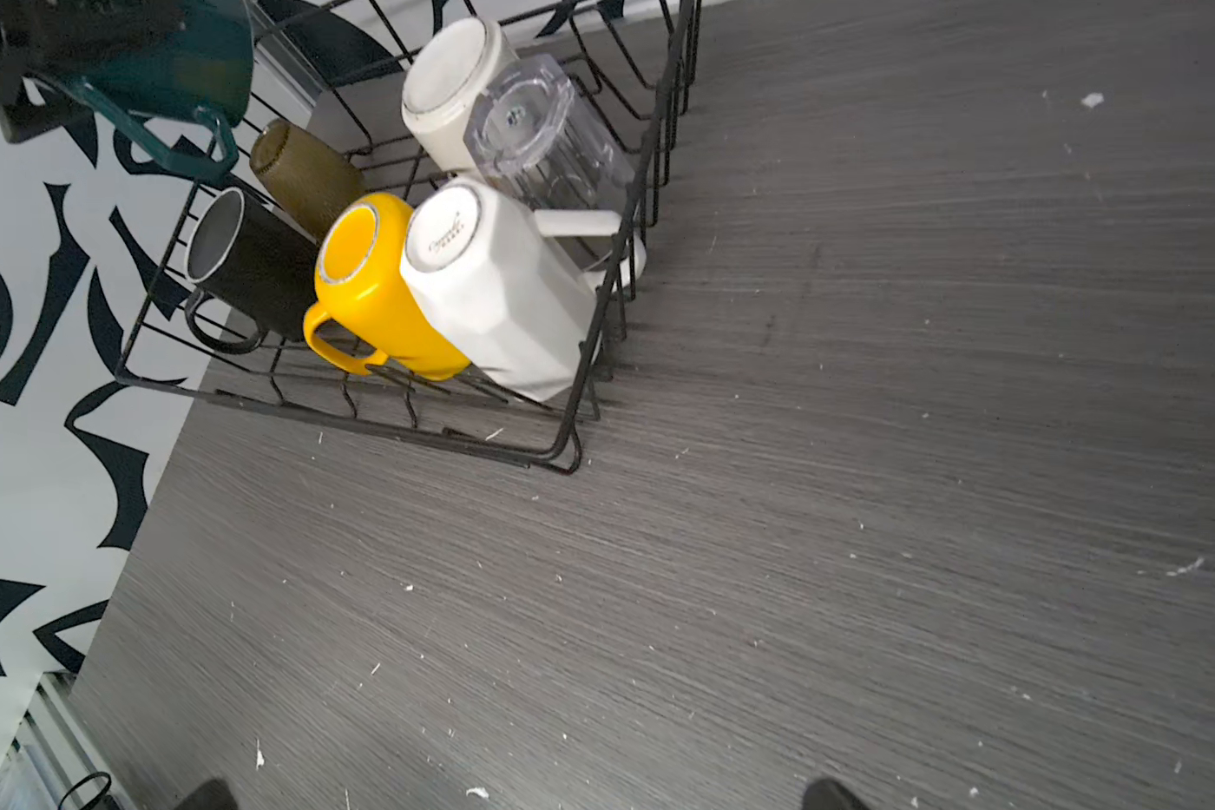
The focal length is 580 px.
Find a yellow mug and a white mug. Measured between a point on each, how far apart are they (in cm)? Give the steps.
Yellow mug: at (364, 297), depth: about 33.5 cm
White mug: at (503, 297), depth: about 28.2 cm
Gap in the image plane: about 8.3 cm
Depth gap = 33.5 - 28.2 = 5.3 cm
Total distance = sqrt(gap in the image plane^2 + depth gap^2) = sqrt(8.3^2 + 5.3^2) = 9.8 cm
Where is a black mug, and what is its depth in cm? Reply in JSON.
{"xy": [249, 264], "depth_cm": 44.1}
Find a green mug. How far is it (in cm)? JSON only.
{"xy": [186, 80], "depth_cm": 32.2}
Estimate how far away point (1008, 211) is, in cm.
29.0
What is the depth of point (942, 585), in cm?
25.9
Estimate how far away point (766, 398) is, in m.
0.324
